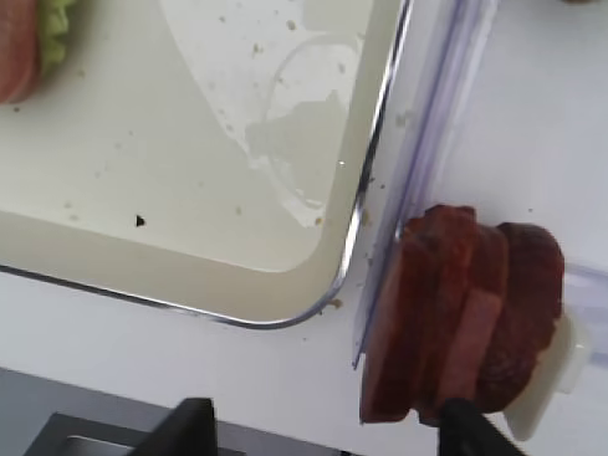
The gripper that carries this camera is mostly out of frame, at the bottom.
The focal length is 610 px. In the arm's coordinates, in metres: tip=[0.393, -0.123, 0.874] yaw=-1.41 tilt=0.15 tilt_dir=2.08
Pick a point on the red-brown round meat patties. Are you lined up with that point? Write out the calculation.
Red-brown round meat patties: at (463, 318)
Going straight down, the gripper lands at: (368, 248)
Error right in the picture ~ 0.028 m
Error up in the picture ~ 0.007 m (as if seen from straight overhead; perspective puts the point's pixel below the landing spot)
Picture right, in the arm's axes = (cos(yaw), sin(yaw)) = (cos(-1.41), sin(-1.41)) = (0.160, -0.987)
Picture up, in the arm's axes = (-sin(yaw), cos(yaw)) = (0.987, 0.160)
Move = error right * picture right + error up * picture up = 0.028 * (0.160, -0.987) + 0.007 * (0.987, 0.160) = (0.011, -0.027) m
Target = tip + move = (0.393, -0.123) + (0.011, -0.027) = (0.404, -0.150) m
Length of the move = sqrt(0.011**2 + (-0.027)**2) = 0.029 m
Lined up (within 0.02 m)? 0.029 >= 0.02, so no
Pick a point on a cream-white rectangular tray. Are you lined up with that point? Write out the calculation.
Cream-white rectangular tray: at (175, 267)
Going straight down, the gripper lands at: (368, 248)
Error right in the picture ~ -0.068 m
Error up in the picture ~ -0.006 m
Picture right, in the arm's axes = (cos(yaw), sin(yaw)) = (cos(-1.41), sin(-1.41)) = (0.160, -0.987)
Picture up, in the arm's axes = (-sin(yaw), cos(yaw)) = (0.987, 0.160)
Move = error right * picture right + error up * picture up = -0.068 * (0.160, -0.987) + (-0.006) * (0.987, 0.160) = (-0.017, 0.066) m
Target = tip + move = (0.393, -0.123) + (-0.017, 0.066) = (0.376, -0.057) m
Length of the move = sqrt((-0.017)**2 + 0.066**2) = 0.068 m
Lined up (within 0.02 m)? 0.068 >= 0.02, so no
